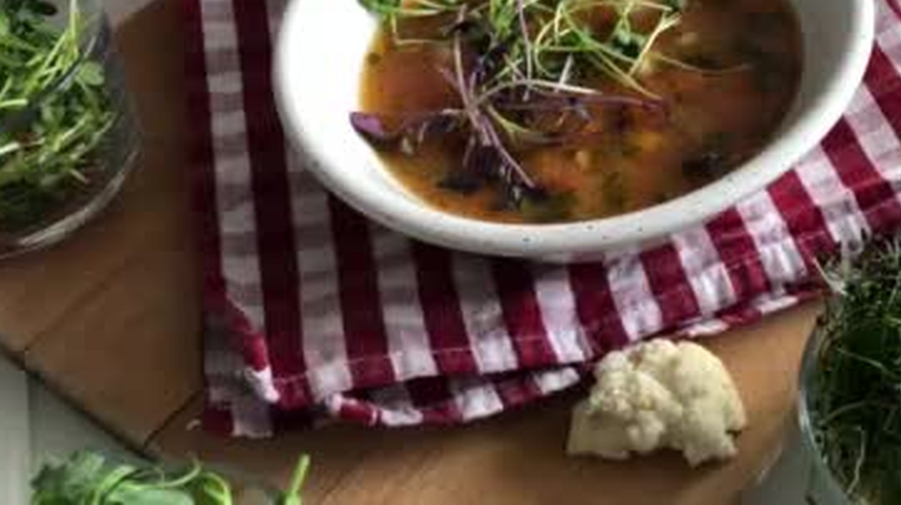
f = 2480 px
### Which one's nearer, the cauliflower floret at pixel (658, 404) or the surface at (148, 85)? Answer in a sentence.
The nearer one is the cauliflower floret at pixel (658, 404).

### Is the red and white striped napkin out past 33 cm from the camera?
Yes.

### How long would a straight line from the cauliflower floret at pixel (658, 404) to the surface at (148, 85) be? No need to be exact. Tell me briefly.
Best guess: 25 cm.

